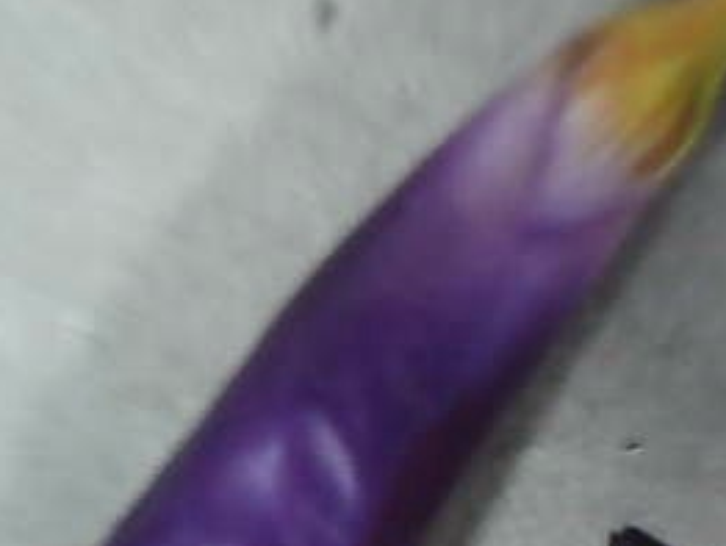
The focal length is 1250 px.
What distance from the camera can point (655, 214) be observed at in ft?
0.64

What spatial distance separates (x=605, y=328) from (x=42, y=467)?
10.3 cm

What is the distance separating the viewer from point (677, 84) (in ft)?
0.59

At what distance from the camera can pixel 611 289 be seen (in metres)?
0.20

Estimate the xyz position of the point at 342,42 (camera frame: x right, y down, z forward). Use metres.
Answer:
(-0.003, -0.038, 0.205)

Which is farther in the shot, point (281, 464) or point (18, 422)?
point (18, 422)

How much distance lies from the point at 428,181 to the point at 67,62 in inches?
2.79

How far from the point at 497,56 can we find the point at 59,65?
7.7cm

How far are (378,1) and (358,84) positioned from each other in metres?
0.01

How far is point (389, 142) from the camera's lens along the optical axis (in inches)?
8.03

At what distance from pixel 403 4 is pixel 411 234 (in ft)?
0.13

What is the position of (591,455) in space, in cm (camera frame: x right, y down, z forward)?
(3.6, 2.9, 20.0)

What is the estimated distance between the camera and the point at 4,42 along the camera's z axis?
22.0cm

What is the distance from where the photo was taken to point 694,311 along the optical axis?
0.20 m

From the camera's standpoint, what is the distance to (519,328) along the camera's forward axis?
0.19m

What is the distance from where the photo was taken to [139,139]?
215 mm

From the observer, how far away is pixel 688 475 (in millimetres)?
196

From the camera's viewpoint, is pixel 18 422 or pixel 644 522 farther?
pixel 18 422

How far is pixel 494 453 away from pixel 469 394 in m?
0.02

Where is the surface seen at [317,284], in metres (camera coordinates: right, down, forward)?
(-0.007, 0.002, 0.198)
